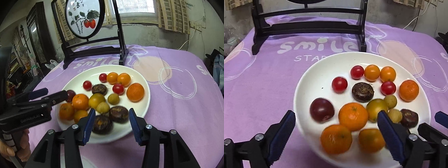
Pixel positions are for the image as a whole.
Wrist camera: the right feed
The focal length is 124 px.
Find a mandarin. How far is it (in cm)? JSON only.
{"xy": [409, 90], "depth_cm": 21.2}
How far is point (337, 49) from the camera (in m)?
0.339
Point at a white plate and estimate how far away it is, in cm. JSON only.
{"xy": [305, 88], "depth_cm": 22.2}
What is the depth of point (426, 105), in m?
0.192
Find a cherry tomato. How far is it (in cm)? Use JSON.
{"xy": [357, 72], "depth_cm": 25.3}
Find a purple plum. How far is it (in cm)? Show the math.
Position in the image: (321, 109)
Endpoints: (313, 100), (329, 119)
Apparent span = sqrt((329 - 313)**2 + (119 - 100)**2) = 25 px
Physical span ~ 3.7 cm
Depth = focal length * physical span / apparent span = 124 * 3.7 / 25 = 18.4 cm
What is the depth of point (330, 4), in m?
0.845
